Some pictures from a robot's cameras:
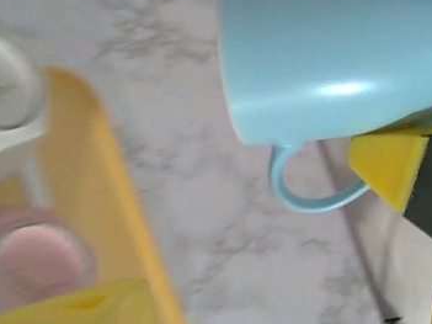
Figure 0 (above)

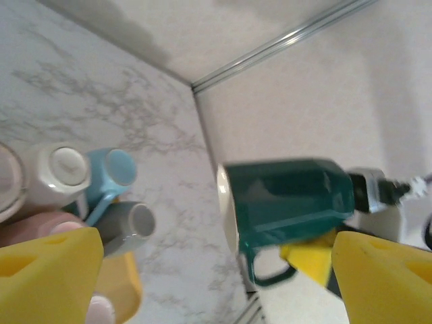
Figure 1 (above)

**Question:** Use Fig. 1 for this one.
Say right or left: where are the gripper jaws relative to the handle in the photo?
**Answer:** left

